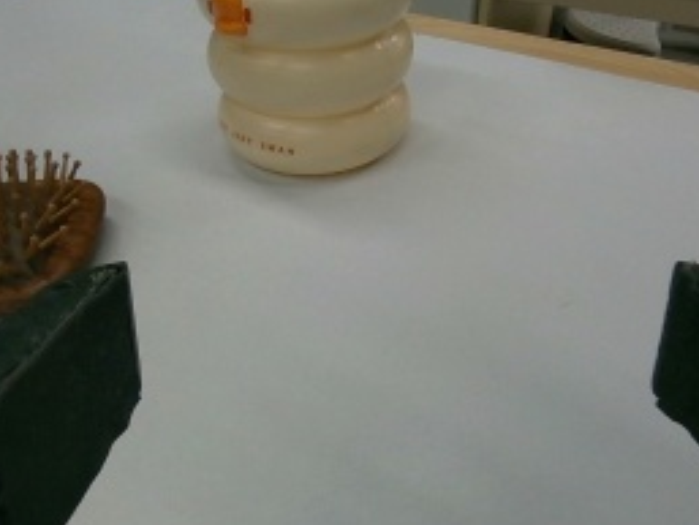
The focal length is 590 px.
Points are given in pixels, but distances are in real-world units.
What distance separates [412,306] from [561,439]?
73 mm

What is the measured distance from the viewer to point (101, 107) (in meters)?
0.371

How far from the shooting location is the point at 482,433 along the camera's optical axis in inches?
7.37

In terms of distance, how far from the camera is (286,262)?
25.2 cm

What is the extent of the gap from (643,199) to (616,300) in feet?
0.244

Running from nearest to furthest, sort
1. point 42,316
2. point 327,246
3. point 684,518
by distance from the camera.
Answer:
1. point 42,316
2. point 684,518
3. point 327,246

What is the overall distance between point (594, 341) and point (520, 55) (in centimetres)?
26.6

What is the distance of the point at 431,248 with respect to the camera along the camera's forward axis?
25.7 cm

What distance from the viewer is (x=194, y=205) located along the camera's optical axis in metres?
0.287

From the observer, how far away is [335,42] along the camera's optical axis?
0.255 meters

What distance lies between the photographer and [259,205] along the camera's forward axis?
0.937 ft

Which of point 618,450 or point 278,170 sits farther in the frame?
point 278,170

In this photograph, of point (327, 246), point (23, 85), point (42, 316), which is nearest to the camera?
point (42, 316)

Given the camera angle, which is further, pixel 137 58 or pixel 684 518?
pixel 137 58

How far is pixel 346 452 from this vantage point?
18.3 cm

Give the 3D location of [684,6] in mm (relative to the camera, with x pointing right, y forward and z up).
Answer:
(708, 1235, 541)

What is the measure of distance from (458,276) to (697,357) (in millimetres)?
155

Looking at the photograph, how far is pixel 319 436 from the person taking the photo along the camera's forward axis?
0.617ft

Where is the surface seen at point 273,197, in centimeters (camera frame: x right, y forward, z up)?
(-3.8, 29.1, 3.2)

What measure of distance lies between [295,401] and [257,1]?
0.531 ft

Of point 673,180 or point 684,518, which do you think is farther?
point 673,180

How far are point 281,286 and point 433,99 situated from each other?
18.5cm

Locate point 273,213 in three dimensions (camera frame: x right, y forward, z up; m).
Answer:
(-0.036, 0.280, 0.023)
